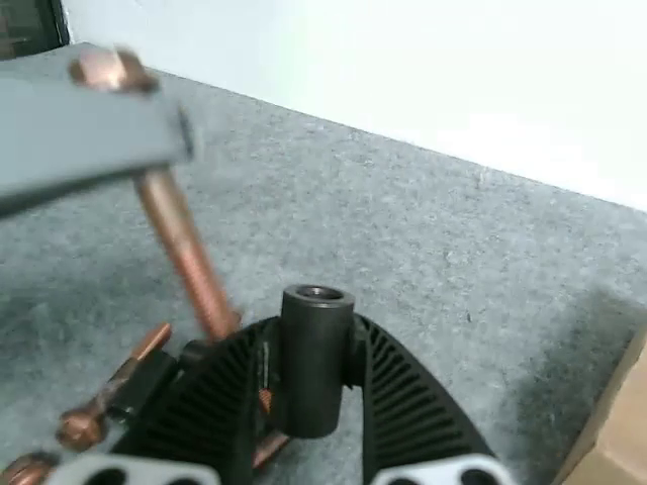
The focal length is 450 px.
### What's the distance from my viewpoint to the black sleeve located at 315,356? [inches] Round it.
5

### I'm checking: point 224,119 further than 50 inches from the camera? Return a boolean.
false

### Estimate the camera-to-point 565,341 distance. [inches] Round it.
11

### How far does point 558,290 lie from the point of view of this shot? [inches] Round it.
12

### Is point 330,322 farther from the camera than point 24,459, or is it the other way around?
point 24,459

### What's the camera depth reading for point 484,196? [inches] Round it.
16

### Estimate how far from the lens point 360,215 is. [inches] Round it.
14

